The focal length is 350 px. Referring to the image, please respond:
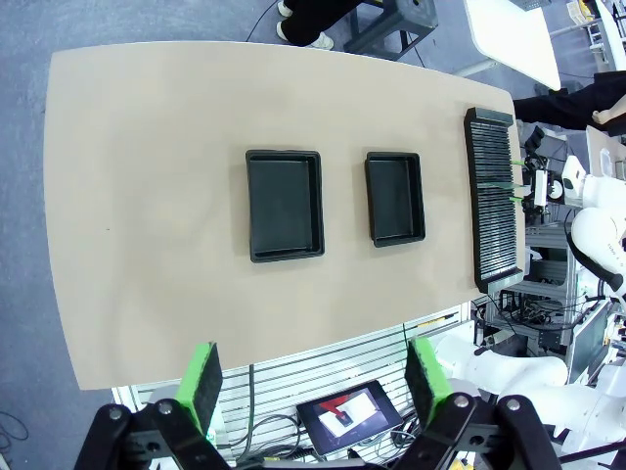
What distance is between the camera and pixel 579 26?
2183mm

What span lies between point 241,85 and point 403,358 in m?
0.824

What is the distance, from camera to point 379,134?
2.341 ft

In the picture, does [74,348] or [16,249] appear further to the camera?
[16,249]

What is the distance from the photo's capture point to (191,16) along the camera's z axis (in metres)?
1.295

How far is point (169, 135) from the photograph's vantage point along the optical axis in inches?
21.22

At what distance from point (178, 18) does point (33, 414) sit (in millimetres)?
1921

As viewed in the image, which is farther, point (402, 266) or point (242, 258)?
point (402, 266)

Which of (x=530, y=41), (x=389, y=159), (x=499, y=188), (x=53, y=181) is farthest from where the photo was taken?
(x=530, y=41)

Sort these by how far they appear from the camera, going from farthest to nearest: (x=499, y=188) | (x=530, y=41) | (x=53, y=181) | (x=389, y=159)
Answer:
(x=530, y=41) → (x=499, y=188) → (x=389, y=159) → (x=53, y=181)

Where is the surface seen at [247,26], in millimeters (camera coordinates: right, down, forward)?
(-302, -988, 1413)

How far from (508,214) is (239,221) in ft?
2.430

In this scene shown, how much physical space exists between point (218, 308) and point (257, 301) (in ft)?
0.239

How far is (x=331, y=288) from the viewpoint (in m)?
0.686

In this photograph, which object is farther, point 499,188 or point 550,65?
point 550,65

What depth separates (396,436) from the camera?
97.5 cm

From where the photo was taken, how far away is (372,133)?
70.6 cm

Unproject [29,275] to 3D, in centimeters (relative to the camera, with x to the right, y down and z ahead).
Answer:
(-115.2, 14.6, 109.6)

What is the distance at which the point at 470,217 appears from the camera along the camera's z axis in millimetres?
849

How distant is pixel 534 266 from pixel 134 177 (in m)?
2.198

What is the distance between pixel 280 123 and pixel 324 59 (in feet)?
0.579

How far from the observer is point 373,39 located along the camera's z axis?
1514 millimetres

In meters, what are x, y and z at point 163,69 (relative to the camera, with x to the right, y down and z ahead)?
(-0.258, -0.295, 0.523)
